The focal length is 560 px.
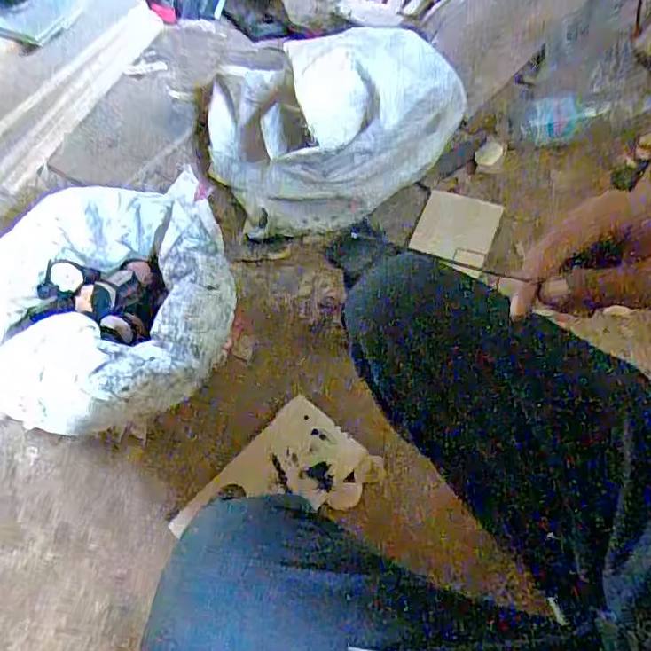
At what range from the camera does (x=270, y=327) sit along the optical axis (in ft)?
2.929

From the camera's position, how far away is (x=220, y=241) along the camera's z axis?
0.839 meters

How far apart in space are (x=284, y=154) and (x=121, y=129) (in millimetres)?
429

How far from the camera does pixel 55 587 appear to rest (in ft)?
2.292

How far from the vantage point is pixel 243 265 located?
3.327 ft

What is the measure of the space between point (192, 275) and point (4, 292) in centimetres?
26.5

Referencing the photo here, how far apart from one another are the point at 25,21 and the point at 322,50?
704 mm

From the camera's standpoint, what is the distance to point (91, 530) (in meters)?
0.736

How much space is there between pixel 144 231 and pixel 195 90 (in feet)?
1.840

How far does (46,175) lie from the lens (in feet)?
3.747

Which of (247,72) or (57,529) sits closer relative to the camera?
(57,529)

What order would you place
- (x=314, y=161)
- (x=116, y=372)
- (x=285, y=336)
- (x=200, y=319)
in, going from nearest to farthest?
(x=116, y=372) < (x=200, y=319) < (x=285, y=336) < (x=314, y=161)

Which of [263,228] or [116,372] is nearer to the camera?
[116,372]

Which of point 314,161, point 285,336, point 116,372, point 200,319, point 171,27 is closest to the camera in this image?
point 116,372

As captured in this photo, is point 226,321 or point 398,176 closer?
point 226,321

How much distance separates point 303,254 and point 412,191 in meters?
0.229

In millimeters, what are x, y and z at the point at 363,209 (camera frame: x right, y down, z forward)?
(70, -214, 1042)

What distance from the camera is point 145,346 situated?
2.260 feet

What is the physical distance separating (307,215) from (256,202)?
0.097m

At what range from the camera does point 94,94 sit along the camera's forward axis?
1.214 meters

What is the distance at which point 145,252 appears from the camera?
2.721 feet

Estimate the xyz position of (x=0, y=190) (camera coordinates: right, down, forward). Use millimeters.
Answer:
(-649, -270, 1127)

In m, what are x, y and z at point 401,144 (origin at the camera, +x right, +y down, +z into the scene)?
(0.136, -0.324, 1.009)
